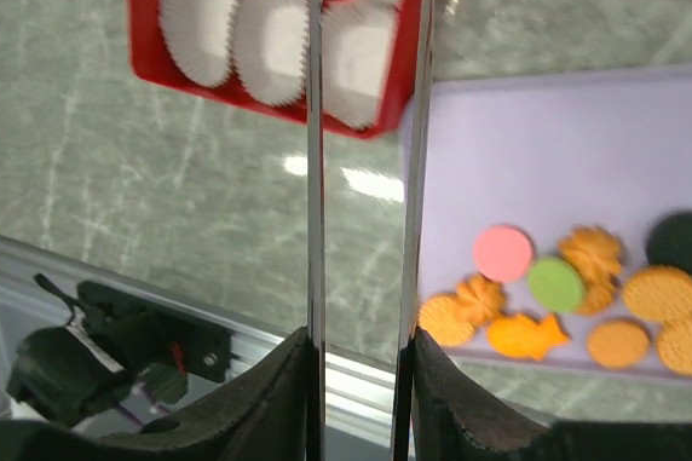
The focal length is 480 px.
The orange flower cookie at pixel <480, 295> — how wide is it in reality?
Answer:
3.7 cm
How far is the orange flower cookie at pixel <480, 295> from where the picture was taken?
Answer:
37.2 cm
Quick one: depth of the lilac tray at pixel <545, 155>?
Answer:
33.5 cm
